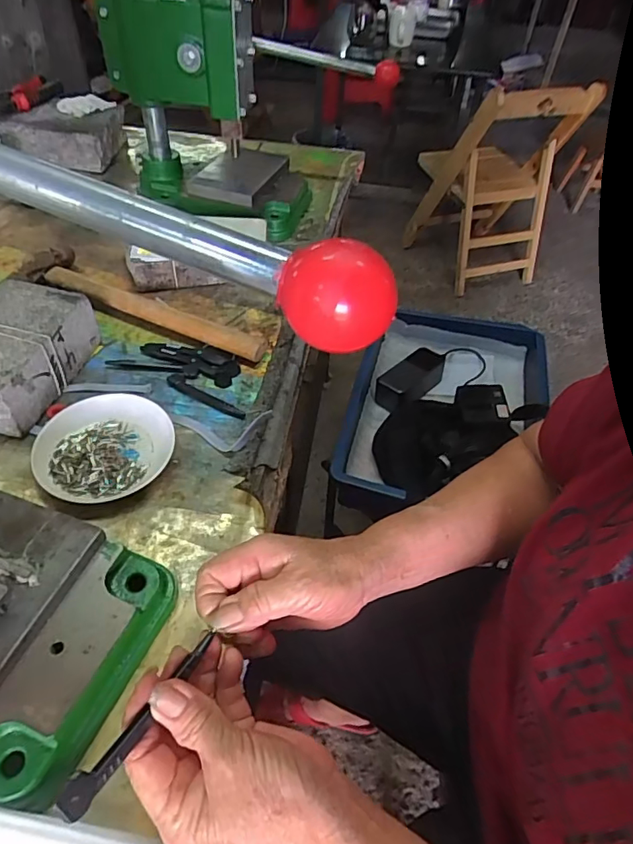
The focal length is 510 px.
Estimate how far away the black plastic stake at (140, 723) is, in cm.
25.4
